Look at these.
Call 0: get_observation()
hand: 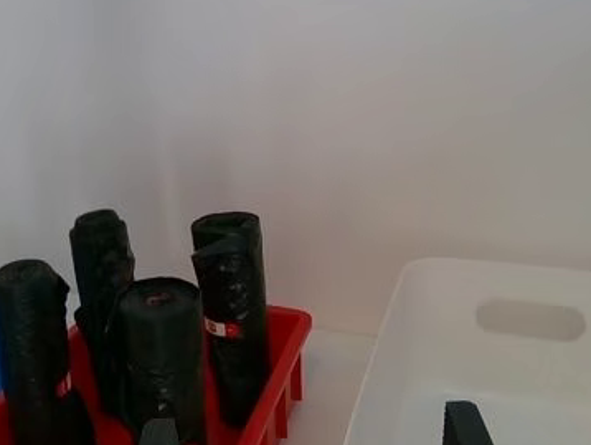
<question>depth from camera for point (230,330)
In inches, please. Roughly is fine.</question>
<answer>18 in.</answer>
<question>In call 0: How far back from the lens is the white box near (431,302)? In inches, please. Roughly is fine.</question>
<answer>20 in.</answer>
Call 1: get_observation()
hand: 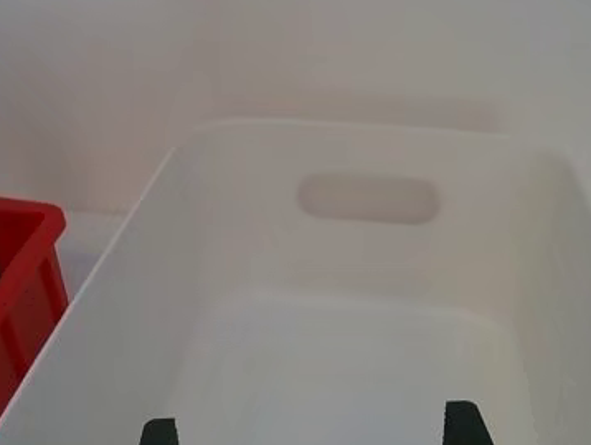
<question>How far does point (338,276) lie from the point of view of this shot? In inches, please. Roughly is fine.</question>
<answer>15 in.</answer>
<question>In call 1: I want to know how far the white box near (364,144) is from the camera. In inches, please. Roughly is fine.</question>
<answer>13 in.</answer>
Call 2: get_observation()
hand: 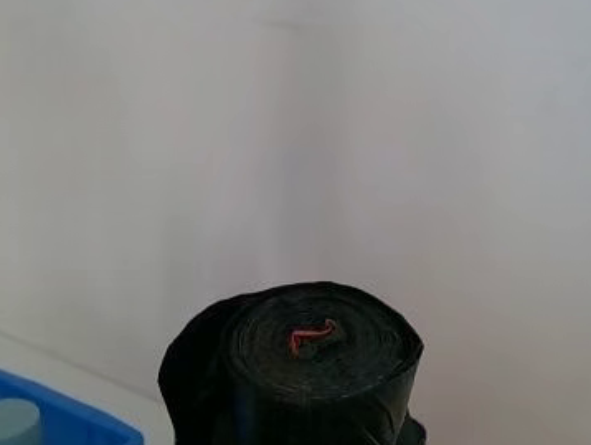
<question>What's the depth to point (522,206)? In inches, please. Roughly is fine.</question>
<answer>16 in.</answer>
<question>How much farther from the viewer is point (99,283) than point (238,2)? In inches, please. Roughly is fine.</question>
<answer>6 in.</answer>
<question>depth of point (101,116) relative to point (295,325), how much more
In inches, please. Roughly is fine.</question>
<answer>17 in.</answer>
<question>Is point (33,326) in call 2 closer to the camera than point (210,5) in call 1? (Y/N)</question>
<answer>N.</answer>
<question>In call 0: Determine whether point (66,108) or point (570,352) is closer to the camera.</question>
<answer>Point (570,352).</answer>
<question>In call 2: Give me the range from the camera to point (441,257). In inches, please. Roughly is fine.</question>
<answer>17 in.</answer>
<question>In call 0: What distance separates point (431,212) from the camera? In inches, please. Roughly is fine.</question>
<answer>22 in.</answer>
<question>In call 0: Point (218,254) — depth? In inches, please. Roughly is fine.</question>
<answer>17 in.</answer>
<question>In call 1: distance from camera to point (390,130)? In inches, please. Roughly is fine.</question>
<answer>13 in.</answer>
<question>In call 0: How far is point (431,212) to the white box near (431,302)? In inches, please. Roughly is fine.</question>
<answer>4 in.</answer>
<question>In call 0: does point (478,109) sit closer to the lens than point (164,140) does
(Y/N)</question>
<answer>Y.</answer>
